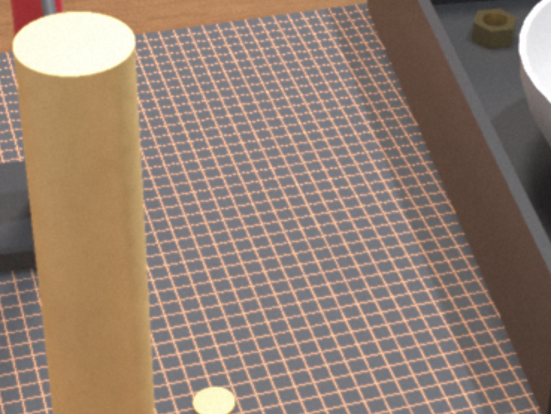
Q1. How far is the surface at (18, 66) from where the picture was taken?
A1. 0.389 metres

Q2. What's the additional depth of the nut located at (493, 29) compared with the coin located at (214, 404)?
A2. 0.237 metres

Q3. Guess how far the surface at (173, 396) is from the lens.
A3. 0.732 metres

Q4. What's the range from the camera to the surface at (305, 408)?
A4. 0.725 metres

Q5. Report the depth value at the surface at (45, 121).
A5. 0.392 metres

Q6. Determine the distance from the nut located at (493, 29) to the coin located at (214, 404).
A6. 0.352 metres

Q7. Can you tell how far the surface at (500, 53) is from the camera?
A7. 0.966 metres

